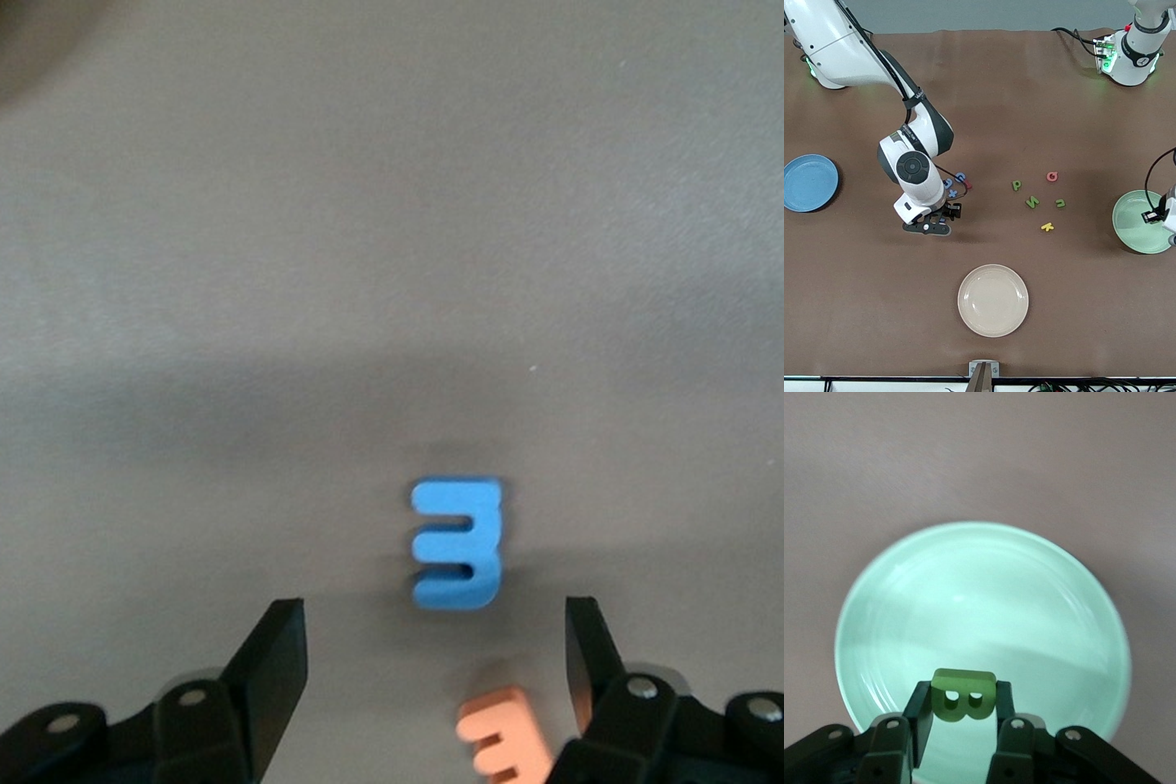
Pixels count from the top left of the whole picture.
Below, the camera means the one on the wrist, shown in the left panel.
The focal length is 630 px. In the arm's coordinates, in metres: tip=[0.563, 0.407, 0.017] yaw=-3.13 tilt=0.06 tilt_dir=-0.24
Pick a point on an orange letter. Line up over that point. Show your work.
Orange letter: pixel (503, 732)
Where the gripper would land: (439, 602)
Gap right in the image ≈ 0.018 m
Gap up in the image ≈ -0.038 m
Image right, in the arm's axes = (cos(yaw), sin(yaw)) = (cos(-3.13), sin(-3.13)) = (-1.000, -0.012)
Image up, in the arm's axes = (-sin(yaw), cos(yaw)) = (0.012, -1.000)
Move = gap right × image right + gap up × image up = 0.018 × (-1.000, -0.012) + (-0.038) × (0.012, -1.000) = (-0.018, 0.038) m
Target = tip + move = (0.563, 0.407) + (-0.018, 0.038) = (0.545, 0.445) m
Length of the move = √((-0.018)² + 0.038²) = 0.042 m
Lined up already (within 0.02 m)? 0.042 ≥ 0.02, so no
